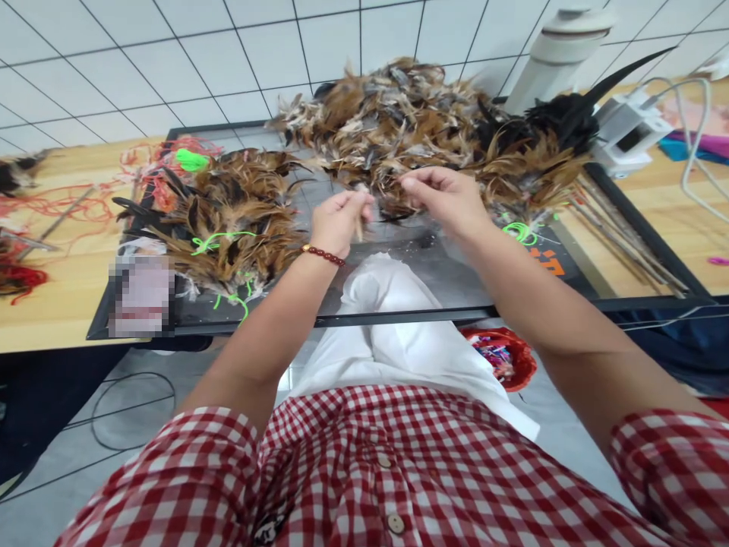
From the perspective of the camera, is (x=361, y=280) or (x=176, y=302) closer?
(x=176, y=302)

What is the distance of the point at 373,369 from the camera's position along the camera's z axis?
0.412 metres

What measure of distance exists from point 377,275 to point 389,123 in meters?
0.336

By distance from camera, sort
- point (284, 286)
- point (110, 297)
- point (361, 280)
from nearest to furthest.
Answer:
point (284, 286)
point (110, 297)
point (361, 280)

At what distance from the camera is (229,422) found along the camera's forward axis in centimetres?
18.6

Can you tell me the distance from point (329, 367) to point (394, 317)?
0.216 meters

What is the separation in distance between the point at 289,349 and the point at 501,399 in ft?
1.174

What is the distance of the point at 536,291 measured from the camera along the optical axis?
0.272 meters

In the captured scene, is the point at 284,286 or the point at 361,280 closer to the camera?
the point at 284,286

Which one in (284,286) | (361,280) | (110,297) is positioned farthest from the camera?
(361,280)

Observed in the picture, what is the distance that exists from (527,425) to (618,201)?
1.531 feet

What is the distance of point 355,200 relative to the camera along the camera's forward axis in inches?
11.49

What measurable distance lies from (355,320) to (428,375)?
18.9cm

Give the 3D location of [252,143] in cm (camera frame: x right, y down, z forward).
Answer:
(-27.1, -41.6, 56.1)

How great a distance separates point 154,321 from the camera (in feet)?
0.953

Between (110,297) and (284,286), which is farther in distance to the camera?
(110,297)

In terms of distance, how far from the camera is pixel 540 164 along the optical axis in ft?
1.169

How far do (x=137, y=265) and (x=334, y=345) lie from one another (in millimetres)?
384

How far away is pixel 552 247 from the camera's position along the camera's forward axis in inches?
14.72

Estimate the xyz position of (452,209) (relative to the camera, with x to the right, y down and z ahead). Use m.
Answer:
(0.095, -0.093, 0.275)

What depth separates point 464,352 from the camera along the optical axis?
0.429 m

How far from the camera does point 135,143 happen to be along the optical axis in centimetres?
48.4

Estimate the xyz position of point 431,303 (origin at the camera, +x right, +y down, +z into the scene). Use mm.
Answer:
(118, 73, 446)
